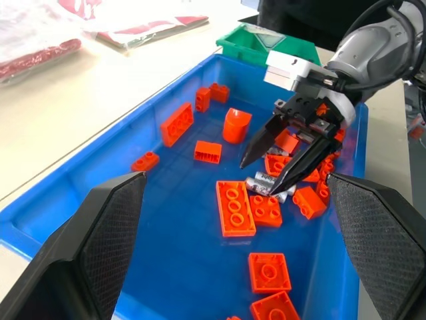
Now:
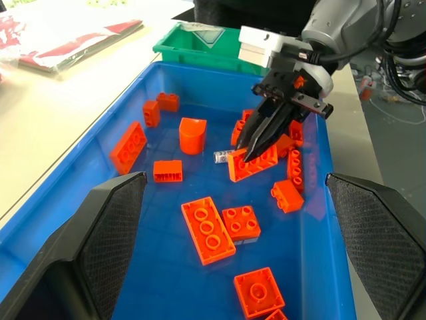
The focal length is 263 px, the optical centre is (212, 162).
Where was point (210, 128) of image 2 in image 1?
[253, 122]
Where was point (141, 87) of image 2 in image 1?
[199, 73]
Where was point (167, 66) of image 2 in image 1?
[225, 59]
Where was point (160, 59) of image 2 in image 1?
[221, 52]
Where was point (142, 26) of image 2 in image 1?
[208, 22]
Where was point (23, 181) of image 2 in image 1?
[83, 133]
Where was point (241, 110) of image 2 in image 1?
hidden
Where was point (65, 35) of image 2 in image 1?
[138, 18]
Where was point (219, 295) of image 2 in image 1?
[233, 267]
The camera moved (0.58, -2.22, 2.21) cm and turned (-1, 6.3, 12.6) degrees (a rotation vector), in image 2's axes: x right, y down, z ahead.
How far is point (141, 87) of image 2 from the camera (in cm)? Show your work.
In image 1: (199, 73)
Lens distortion: small
Without the rotation = (199, 73) rotated by (1, -6.3, -12.6) degrees = (150, 75)
Parallax in y = 75 − 87 = -12 px
Pixels from centre = 75 − 162 = -87 px
Depth = (focal length × move down − pixels from centre × move ahead) ÷ parallax = (263 × (-2.22) − (-87) × 2.21) ÷ (-12) = (-583.86 − (-192.27)) ÷ (-12) = -391.59 ÷ (-12) = 32.6 cm
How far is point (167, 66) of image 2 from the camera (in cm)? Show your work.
In image 1: (225, 59)
Lens distortion: small
Without the rotation = (225, 59) rotated by (1, -6.3, -12.6) degrees = (173, 56)
Parallax in y = 56 − 66 = -10 px
Pixels from centre = 56 − 162 = -106 px
Depth = (focal length × move down − pixels from centre × move ahead) ÷ parallax = (263 × (-2.22) − (-106) × 2.21) ÷ (-10) = (-583.86 − (-234.26)) ÷ (-10) = -349.6 ÷ (-10) = 35.0 cm
